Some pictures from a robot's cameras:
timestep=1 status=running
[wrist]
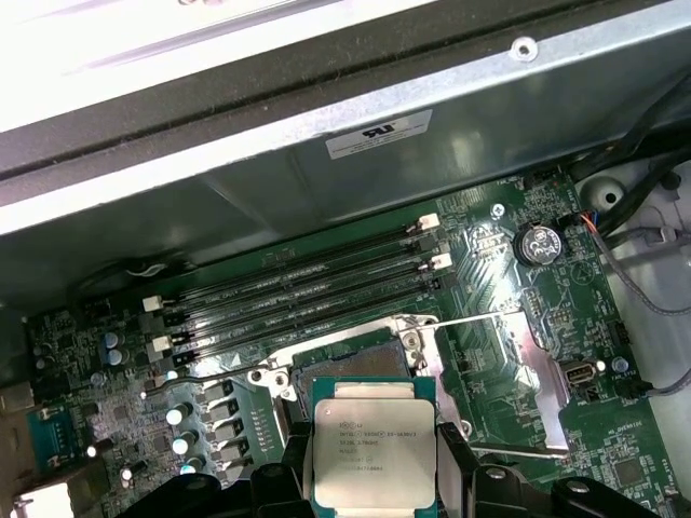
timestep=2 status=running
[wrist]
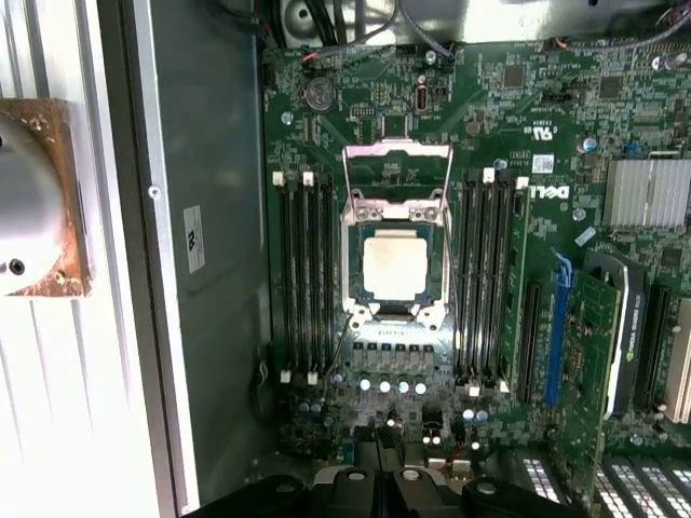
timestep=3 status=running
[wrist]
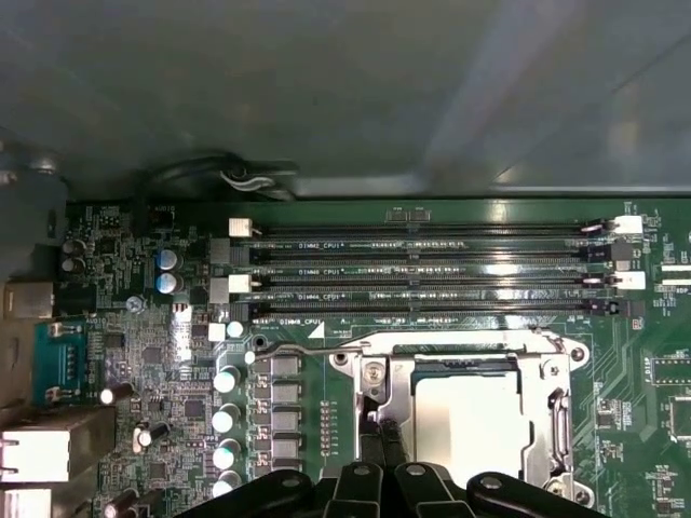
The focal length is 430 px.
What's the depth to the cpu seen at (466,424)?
Around 16.0 centimetres.
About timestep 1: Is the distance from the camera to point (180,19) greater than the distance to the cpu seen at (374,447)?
yes
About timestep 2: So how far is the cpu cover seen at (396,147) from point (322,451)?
Best guess: 24.0 centimetres.
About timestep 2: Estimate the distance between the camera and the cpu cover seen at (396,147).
The cpu cover seen at (396,147) sits about 26.2 centimetres away.
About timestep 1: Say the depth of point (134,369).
I'd say 22.6 centimetres.
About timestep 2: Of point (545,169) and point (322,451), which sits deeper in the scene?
It would be point (322,451).
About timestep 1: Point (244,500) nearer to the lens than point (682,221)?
yes
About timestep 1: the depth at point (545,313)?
About 22.2 centimetres.
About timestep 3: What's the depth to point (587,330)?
The depth is 17.1 centimetres.
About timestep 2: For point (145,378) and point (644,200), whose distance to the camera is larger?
Probably point (644,200).
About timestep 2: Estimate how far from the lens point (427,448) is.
Around 32.3 centimetres.
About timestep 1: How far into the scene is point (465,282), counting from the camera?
Point (465,282) sits about 22.5 centimetres away.
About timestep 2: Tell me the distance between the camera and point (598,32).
I'd say 26.7 centimetres.
